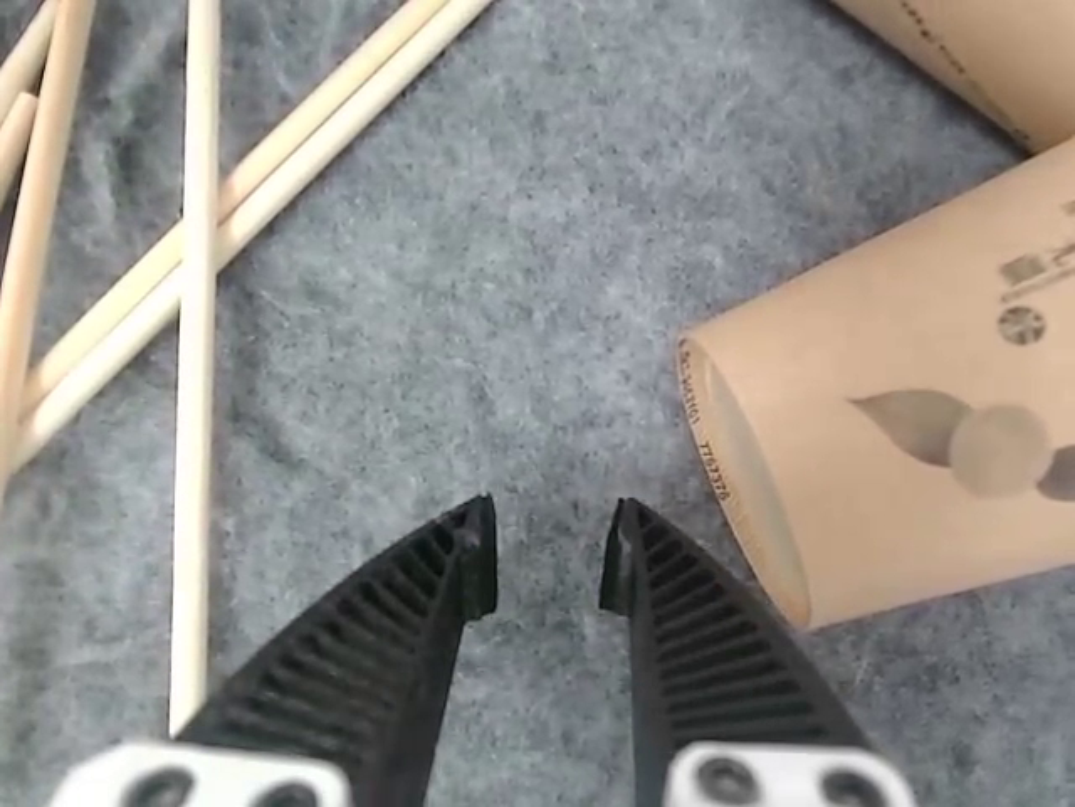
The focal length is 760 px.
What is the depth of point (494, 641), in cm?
14.6
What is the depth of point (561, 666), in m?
0.147
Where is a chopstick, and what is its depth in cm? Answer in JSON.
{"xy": [195, 441], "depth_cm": 13.7}
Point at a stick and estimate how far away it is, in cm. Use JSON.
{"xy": [155, 311], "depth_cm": 14.3}
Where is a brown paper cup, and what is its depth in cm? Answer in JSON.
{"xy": [882, 404], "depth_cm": 10.6}
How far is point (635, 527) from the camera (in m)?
0.123
